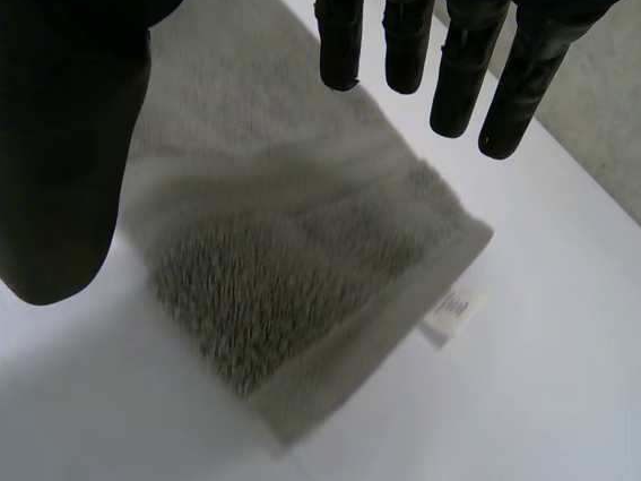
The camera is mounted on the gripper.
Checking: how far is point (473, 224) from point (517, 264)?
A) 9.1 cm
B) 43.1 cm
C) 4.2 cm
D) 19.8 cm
C

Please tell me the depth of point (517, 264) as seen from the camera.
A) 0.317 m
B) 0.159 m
A

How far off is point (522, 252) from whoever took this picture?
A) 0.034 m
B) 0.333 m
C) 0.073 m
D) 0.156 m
B

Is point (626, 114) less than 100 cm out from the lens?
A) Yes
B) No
A

